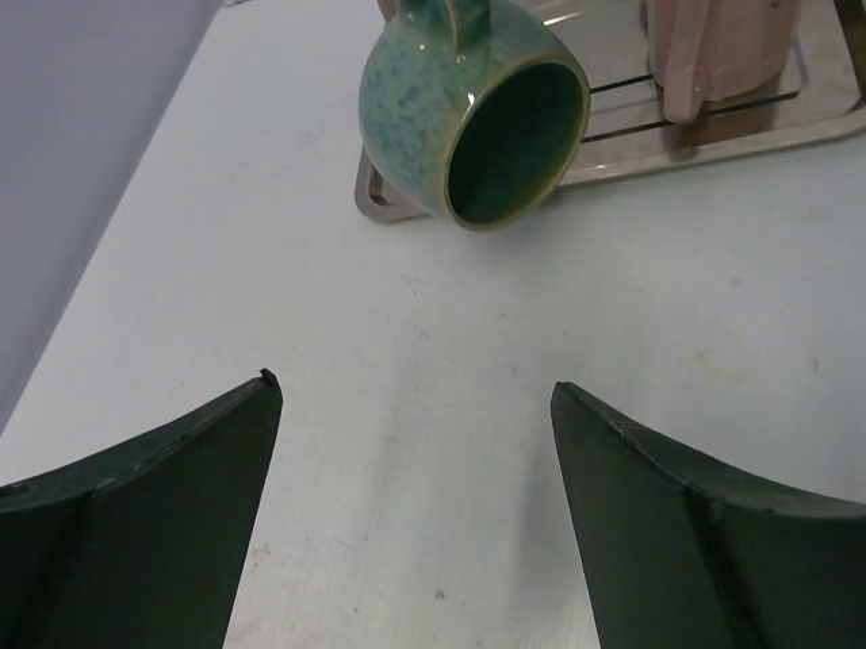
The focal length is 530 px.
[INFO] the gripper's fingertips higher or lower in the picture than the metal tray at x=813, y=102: lower
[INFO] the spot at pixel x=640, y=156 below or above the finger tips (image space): above
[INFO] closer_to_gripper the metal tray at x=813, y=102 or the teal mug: teal mug
